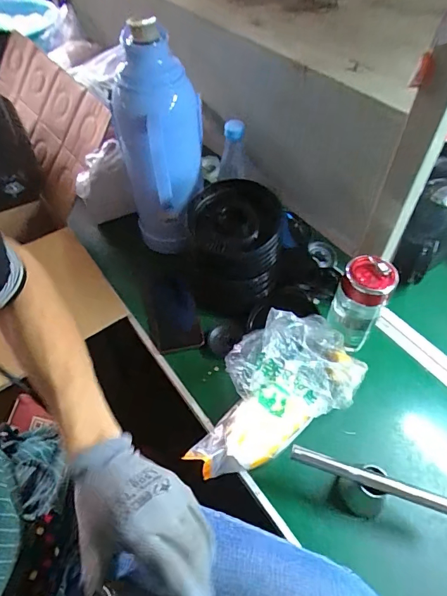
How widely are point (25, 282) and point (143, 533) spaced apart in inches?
10.16

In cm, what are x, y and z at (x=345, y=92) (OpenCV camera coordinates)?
(16.7, -28.2, 54.9)

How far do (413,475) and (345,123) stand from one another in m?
0.523

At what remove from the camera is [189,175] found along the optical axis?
24.39 inches

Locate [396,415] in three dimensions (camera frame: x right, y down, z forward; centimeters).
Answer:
(25.6, 17.5, 59.4)

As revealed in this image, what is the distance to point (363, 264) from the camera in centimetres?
55.0

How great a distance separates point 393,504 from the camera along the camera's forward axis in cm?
50.9

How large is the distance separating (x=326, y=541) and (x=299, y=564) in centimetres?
14.9

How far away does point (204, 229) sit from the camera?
0.602m

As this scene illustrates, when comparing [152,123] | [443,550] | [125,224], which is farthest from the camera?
[125,224]

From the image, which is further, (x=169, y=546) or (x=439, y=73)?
(x=439, y=73)

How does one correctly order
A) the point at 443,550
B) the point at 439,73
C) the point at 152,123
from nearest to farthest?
the point at 439,73 → the point at 443,550 → the point at 152,123

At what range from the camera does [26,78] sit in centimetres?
79.2

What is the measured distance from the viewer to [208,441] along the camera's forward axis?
0.537m

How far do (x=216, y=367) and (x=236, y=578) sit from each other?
29.4 cm

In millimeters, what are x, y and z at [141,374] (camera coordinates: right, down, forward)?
(-130, 122, 633)

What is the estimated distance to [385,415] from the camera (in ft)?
1.957

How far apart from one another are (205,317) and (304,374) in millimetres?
246

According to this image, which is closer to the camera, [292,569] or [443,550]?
[292,569]

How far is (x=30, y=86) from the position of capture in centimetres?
79.4

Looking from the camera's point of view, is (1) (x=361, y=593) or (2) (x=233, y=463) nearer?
(1) (x=361, y=593)

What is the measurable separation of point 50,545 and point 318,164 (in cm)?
72.5

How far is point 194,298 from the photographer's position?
717 mm
